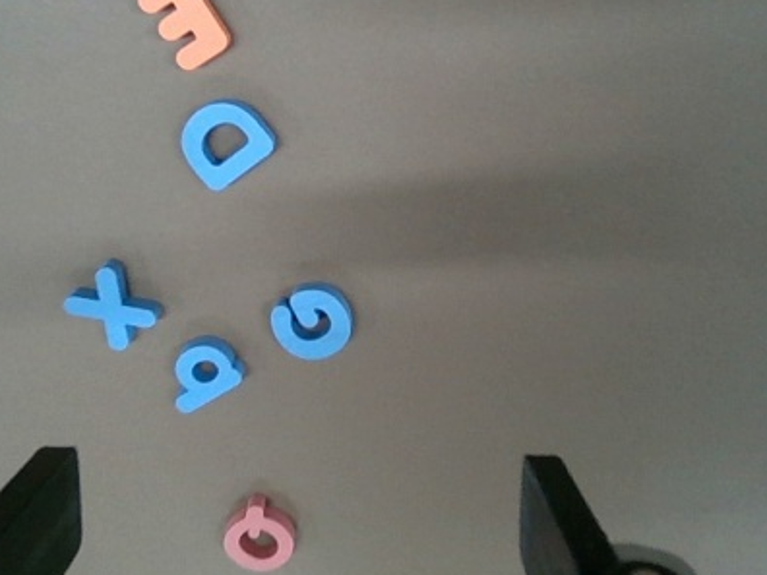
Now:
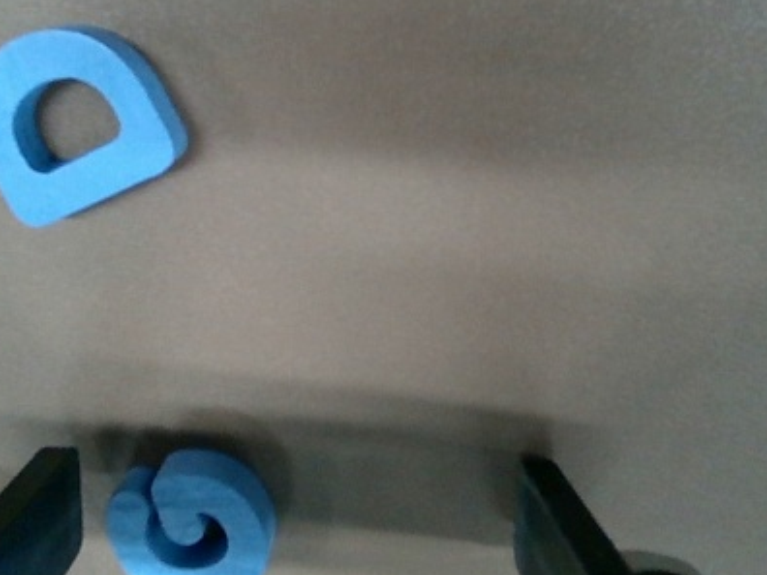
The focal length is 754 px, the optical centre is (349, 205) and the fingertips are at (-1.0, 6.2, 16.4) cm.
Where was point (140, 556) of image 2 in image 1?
[290, 338]
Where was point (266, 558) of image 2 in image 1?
[350, 325]
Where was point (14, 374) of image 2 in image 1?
[215, 266]
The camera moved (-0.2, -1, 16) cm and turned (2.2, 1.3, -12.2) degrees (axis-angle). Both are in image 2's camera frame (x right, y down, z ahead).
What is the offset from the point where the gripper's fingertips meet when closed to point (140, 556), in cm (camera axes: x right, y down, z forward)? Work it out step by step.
In image 1: (290, 338)
Lens distortion: small
Without the rotation = (290, 338) rotated by (-2.2, -1.3, 12.2) degrees = (242, 351)
Parallax in y = 351 - 556 = -205 px
Pixels from centre = 351 - 205 = 146 px
Depth = (focal length · move down - pixels from centre · move ahead) / parallax = (754 · (-1) - 146 · 16) / (-205) = (-754 - 2336) / (-205) = -3090 / (-205) = 15.1 cm
Right of the camera = (x - centre x) · depth / focal length = (140 - 349) · 15.1 / 754 = -4.2 cm
Down from the camera = (y - centre y) · depth / focal length = (556 - 205) · 15.1 / 754 = 7.0 cm
From the fingertips = (right, down, depth) - fingertips = (-4.2, 7.0, 15.1) - (-1.0, 6.2, 16.4) = (-3.2, 0.8, -1.3) cm
Between the fingers? maybe
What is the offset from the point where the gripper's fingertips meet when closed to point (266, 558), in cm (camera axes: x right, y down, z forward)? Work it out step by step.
In image 1: (350, 325)
Lens distortion: small
Without the rotation = (350, 325) rotated by (-2.2, -1.3, 12.2) degrees = (304, 350)
Parallax in y = 350 - 558 = -208 px
Pixels from centre = 350 - 205 = 145 px
Depth = (focal length · move down - pixels from centre · move ahead) / parallax = (754 · (-1) - 145 · 16) / (-208) = (-754 - 2320) / (-208) = -3074 / (-208) = 14.8 cm
Right of the camera = (x - centre x) · depth / focal length = (266 - 349) · 14.8 / 754 = -1.6 cm
Down from the camera = (y - centre y) · depth / focal length = (558 - 205) · 14.8 / 754 = 6.9 cm
From the fingertips = (right, down, depth) - fingertips = (-1.6, 6.9, 14.8) - (-1.0, 6.2, 16.4) = (-0.6, 0.7, -1.6) cm
Between the fingers? yes
